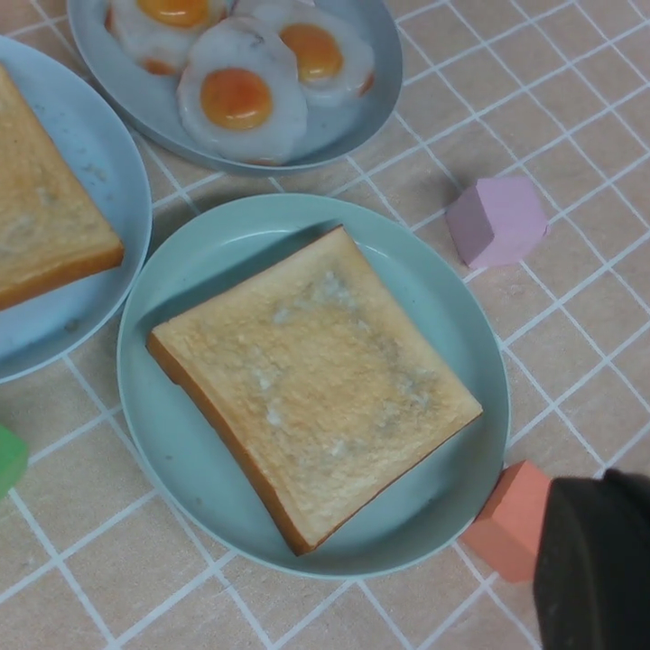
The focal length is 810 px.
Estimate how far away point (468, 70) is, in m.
0.52
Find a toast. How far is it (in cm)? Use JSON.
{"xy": [315, 388], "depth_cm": 36.5}
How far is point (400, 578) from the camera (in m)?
0.35
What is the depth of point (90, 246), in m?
0.36
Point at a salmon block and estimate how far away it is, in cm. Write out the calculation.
Position in the image: (509, 519)
Edges: (491, 566), (549, 477)
Size in the image = √((549 − 491)² + (566 − 477)²) = 106 px
Actual size ≈ 4.7 cm
Depth = focal length × actual size / size in the image = 810 × 4.7 / 106 = 35.9 cm
